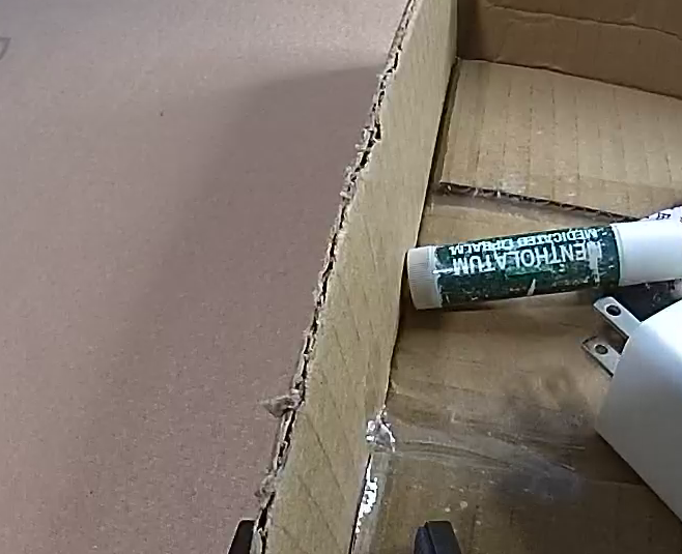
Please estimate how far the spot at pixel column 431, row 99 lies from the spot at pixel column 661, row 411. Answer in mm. approximately 112 mm
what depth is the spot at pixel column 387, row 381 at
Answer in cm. approximately 14.9 cm
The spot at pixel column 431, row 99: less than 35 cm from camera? yes
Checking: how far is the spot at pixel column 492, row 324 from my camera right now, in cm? approximately 15.9 cm
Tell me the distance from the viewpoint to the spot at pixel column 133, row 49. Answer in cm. approximately 26.8 cm
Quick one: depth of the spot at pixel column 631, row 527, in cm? approximately 12.2 cm
